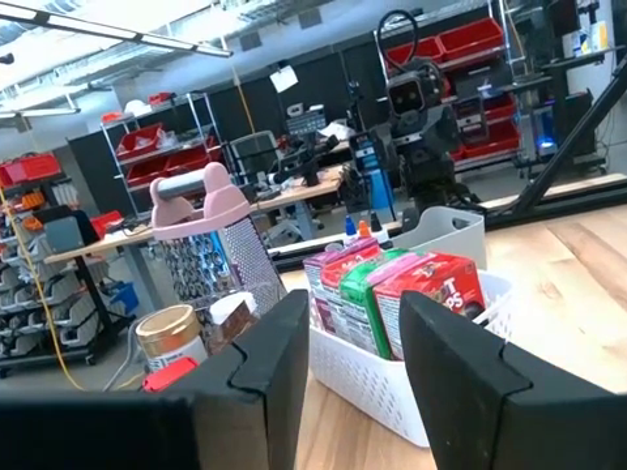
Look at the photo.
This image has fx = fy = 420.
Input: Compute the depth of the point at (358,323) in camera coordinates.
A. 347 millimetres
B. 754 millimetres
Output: A
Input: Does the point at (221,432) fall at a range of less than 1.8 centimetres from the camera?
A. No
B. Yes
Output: A
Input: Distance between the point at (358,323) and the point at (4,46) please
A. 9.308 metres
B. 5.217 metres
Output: B
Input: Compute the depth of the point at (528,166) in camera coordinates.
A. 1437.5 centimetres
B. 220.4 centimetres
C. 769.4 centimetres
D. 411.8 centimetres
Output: D
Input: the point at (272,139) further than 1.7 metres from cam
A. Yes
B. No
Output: A
